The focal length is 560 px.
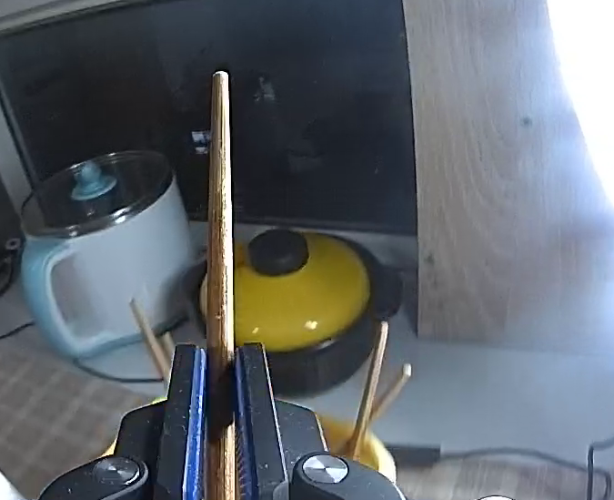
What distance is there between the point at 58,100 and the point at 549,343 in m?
0.652

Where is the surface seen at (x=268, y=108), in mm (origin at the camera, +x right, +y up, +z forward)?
(-39, 150, 584)

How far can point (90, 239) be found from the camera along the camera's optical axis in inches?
18.90

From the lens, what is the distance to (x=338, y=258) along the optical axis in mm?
478

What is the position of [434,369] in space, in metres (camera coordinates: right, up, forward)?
(0.114, -0.105, 0.482)

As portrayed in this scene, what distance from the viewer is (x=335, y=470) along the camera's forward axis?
0.275ft

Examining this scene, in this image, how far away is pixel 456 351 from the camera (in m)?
0.496

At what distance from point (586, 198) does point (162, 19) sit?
457 mm

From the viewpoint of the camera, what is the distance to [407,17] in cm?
38.6

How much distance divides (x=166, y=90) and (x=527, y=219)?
417mm

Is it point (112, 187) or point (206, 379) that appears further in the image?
point (112, 187)

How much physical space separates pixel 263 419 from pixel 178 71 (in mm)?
561

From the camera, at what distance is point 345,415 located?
455 mm

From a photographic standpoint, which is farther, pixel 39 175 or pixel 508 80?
pixel 39 175

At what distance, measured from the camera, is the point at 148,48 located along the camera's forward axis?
1.919ft

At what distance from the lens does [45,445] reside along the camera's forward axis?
0.448 metres

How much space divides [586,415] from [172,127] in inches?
21.11

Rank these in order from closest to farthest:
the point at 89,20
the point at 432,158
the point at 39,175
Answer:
the point at 432,158 < the point at 89,20 < the point at 39,175

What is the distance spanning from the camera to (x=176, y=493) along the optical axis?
7.6 centimetres

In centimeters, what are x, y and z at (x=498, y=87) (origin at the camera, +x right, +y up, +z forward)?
(14.5, 11.6, 38.7)

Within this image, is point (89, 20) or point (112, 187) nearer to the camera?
point (112, 187)

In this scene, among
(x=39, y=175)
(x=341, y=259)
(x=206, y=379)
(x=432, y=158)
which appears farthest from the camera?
(x=39, y=175)

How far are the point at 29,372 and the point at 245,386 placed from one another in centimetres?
52.0
